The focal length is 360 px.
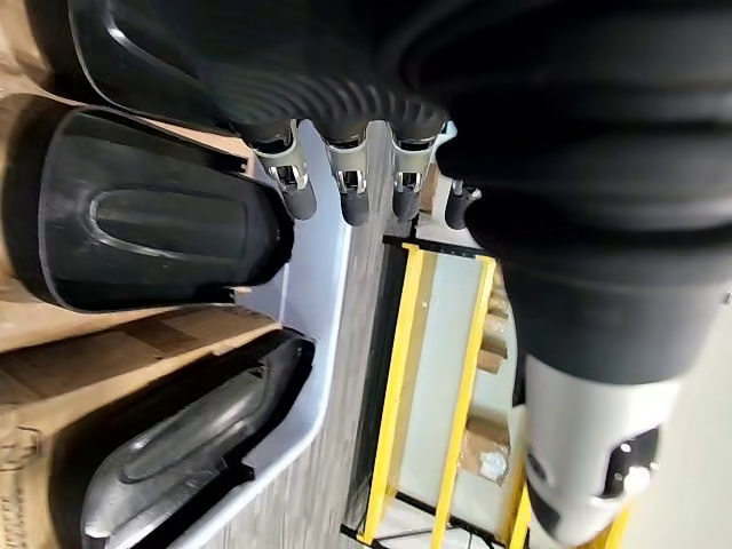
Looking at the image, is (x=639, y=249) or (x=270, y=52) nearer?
(x=639, y=249)

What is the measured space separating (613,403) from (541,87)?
50 millimetres

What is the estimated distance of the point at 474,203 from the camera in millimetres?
72

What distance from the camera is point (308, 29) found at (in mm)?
65

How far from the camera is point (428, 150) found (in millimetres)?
144

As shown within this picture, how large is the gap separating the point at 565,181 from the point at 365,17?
42 mm

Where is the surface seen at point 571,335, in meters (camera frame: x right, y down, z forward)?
(0.033, 0.007, 0.059)

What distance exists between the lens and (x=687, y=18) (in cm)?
3.8

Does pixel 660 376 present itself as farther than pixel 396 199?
No

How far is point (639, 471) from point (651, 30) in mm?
67

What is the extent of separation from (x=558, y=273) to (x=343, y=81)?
5.8cm

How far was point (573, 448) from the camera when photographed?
6.6 centimetres

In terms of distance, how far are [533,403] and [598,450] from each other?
0.50 inches

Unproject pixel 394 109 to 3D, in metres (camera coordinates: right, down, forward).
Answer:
(0.005, -0.044, 0.086)

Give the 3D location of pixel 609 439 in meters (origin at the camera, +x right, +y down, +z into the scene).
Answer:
(0.041, 0.025, 0.062)

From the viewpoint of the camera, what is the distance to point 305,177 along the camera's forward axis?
0.163 meters

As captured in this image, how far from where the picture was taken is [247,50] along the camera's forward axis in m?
0.072

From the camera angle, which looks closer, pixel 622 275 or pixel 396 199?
pixel 622 275

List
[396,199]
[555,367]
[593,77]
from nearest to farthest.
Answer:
[593,77] → [555,367] → [396,199]

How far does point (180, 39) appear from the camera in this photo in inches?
2.84

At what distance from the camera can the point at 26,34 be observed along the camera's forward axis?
235 millimetres

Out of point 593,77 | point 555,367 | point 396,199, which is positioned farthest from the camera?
point 396,199

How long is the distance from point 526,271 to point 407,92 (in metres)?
0.043
